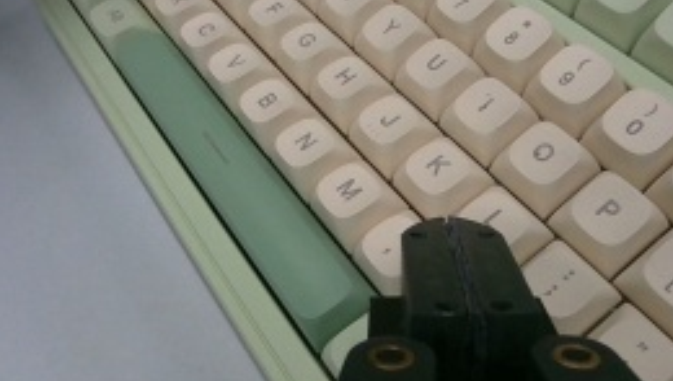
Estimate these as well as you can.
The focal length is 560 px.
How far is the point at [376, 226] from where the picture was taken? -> 124 millimetres
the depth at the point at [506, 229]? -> 115 millimetres
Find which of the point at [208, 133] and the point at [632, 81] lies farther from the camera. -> The point at [208, 133]
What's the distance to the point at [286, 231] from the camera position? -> 132 millimetres
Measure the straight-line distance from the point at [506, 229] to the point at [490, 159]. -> 20 millimetres
